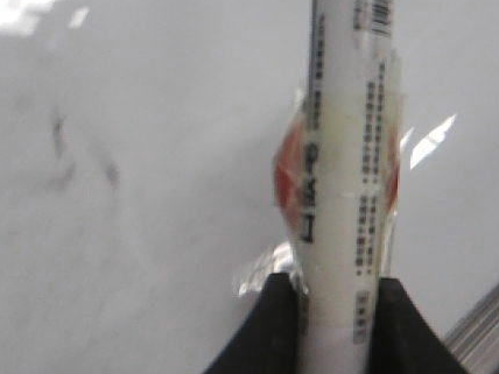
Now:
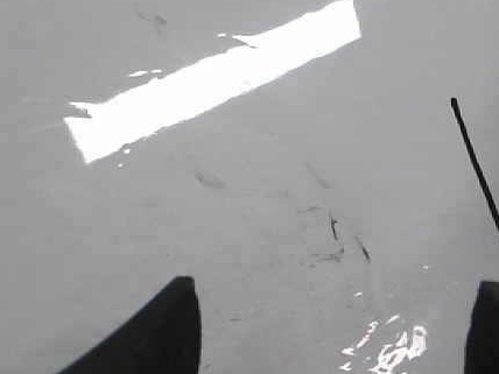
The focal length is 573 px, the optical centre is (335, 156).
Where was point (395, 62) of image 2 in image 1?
out of view
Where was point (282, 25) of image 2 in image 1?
out of view
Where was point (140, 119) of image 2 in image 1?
out of view
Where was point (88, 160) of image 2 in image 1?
out of view
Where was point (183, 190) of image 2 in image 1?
out of view
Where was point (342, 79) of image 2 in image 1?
out of view
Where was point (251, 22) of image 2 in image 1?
out of view
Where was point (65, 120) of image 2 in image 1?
out of view
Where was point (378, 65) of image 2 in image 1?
out of view
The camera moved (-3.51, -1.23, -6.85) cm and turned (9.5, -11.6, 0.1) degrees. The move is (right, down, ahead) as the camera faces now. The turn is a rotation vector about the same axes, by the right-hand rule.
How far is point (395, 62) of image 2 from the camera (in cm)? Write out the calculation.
In image 1: out of view, so can't triangulate
Estimated depth ~ 25.3 cm
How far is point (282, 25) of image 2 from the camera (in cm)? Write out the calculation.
In image 1: out of view, so can't triangulate
Estimated depth ~ 24.6 cm
